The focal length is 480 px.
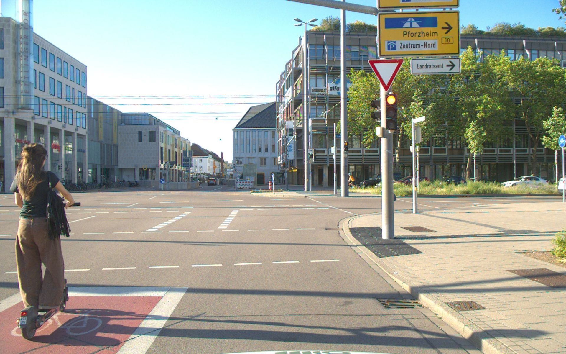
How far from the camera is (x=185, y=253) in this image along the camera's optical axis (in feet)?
30.2

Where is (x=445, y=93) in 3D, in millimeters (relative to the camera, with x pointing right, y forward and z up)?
(18930, 57140, 9201)

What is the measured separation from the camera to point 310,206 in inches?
883

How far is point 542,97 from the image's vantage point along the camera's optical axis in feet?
195

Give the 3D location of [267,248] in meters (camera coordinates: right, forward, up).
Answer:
(-0.41, 9.87, -1.47)

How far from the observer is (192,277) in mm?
7111

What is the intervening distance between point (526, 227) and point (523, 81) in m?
56.6

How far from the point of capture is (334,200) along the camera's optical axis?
83.7 feet

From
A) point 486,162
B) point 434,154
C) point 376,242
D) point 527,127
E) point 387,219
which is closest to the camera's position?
point 376,242

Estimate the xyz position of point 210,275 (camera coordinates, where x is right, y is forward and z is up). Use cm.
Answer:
(-119, 734, -148)

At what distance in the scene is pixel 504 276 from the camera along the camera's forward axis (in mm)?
6826

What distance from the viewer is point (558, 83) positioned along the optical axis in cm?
5615

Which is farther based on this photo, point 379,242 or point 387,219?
point 387,219

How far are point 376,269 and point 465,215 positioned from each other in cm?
1019

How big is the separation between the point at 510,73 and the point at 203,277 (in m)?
56.8

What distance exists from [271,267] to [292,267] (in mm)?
392

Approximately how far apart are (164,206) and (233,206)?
3.46m

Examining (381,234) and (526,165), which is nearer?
(381,234)

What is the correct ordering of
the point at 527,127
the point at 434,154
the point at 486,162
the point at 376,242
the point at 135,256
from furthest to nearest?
the point at 486,162
the point at 434,154
the point at 527,127
the point at 376,242
the point at 135,256

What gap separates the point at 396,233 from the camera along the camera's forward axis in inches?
455

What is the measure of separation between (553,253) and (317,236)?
16.9ft

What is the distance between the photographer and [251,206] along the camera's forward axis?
21.9 m

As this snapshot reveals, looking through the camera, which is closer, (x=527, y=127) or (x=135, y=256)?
(x=135, y=256)
